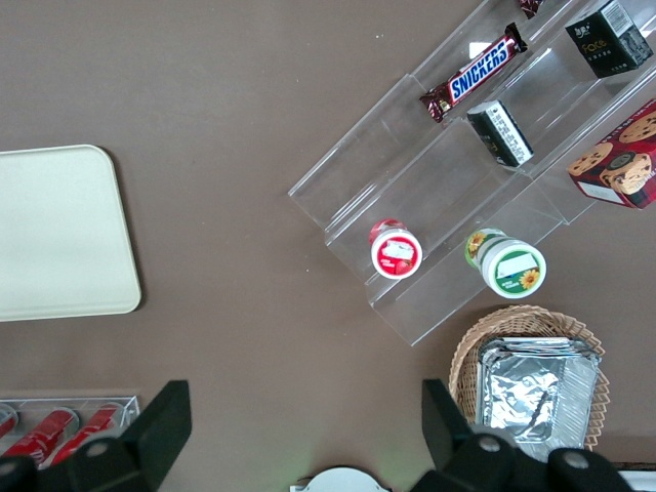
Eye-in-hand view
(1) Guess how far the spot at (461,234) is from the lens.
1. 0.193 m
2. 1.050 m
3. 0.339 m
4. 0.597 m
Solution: 4.
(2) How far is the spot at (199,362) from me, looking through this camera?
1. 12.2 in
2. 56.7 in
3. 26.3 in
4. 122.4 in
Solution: 3.
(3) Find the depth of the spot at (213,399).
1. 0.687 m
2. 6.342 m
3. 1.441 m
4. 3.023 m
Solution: 1.
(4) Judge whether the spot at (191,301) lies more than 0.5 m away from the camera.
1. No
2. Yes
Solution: 2.
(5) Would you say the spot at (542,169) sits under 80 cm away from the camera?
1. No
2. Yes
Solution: 2.
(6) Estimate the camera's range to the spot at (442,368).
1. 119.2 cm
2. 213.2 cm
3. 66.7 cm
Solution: 3.
